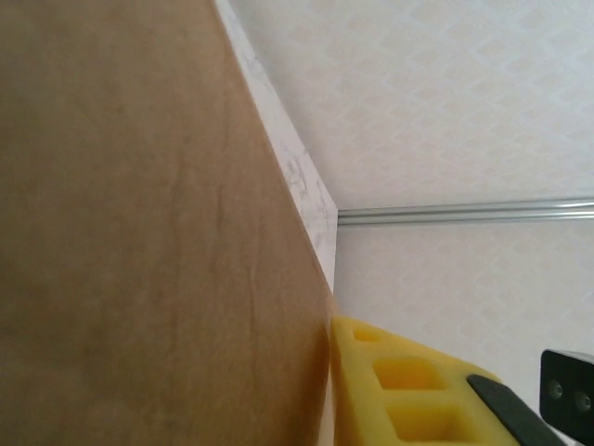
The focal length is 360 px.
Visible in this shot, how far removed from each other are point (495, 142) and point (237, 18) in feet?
1.414

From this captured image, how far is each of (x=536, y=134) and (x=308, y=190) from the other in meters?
0.357

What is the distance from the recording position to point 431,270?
77.6cm

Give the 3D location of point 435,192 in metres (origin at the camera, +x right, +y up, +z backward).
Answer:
(0.289, 0.059, -0.748)

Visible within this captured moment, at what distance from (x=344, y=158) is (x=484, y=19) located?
32.0 centimetres

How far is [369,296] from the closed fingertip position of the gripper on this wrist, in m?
0.728

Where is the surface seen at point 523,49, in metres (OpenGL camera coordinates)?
(0.259, 0.195, -0.409)

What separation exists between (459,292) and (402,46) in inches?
20.26

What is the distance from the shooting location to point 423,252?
796 mm

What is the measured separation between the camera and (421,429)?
60 mm

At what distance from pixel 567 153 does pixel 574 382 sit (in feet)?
1.704

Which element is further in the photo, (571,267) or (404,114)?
(571,267)

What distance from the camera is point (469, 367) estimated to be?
0.067m

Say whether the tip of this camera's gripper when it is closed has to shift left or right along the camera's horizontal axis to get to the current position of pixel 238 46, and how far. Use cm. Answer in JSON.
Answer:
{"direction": "left", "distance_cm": 6.3}

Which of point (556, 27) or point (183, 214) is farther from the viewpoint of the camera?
point (556, 27)

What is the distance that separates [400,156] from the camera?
638mm

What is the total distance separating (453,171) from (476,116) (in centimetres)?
15.9

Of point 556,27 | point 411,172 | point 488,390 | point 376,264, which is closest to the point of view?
point 488,390

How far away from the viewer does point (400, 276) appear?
31.13 inches

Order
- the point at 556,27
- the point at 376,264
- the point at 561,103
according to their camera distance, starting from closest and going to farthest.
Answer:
the point at 556,27 → the point at 561,103 → the point at 376,264

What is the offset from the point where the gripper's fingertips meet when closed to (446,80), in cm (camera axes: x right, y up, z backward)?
(19.4, 21.2, -37.1)

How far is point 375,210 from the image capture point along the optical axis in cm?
84.8

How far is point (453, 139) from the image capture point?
57.6 cm

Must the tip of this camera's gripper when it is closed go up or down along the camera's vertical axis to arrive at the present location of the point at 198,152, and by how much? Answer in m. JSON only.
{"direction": "up", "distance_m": 0.042}

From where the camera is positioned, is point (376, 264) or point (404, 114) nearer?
point (404, 114)

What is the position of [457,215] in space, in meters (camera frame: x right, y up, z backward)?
(0.350, 0.014, -0.786)

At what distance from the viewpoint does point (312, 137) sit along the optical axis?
60.7 cm
